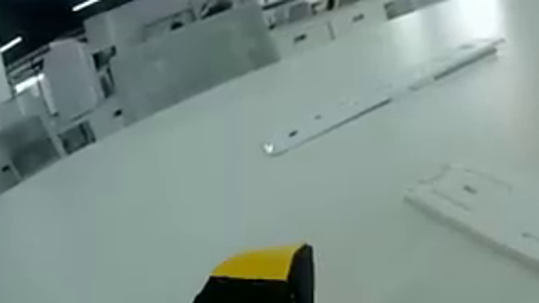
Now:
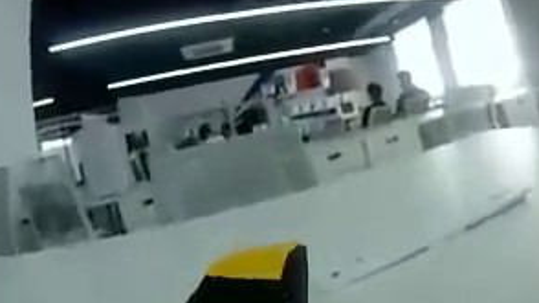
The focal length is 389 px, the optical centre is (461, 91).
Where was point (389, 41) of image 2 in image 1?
out of view
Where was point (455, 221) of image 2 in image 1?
[420, 73]
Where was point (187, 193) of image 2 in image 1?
[151, 89]
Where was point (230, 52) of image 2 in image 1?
out of view
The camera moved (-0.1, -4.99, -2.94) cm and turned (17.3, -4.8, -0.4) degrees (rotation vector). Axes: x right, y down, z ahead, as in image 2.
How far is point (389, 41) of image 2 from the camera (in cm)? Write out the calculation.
Same point in image 1: out of view, so can't triangulate
Estimated depth ≈ 573.5 cm
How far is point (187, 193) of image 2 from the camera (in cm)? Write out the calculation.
Same point in image 1: (151, 89)
Lens distortion: too large to triangulate
Estimated depth ≈ 87.2 cm
